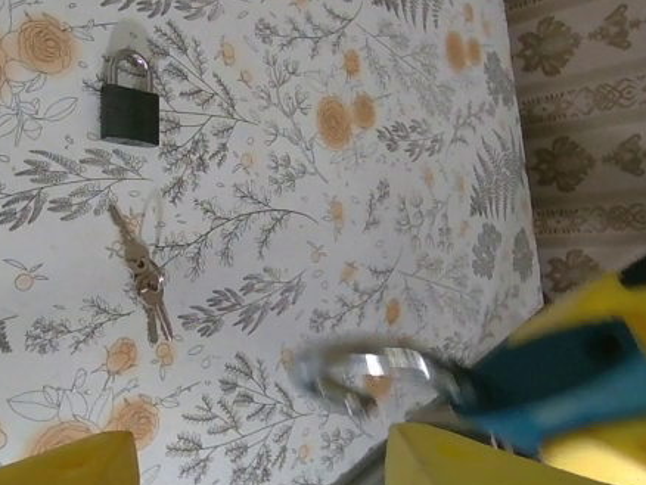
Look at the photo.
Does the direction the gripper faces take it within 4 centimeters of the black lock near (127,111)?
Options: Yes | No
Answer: No
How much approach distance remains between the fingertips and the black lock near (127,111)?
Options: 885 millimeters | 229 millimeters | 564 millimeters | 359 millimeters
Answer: 229 millimeters
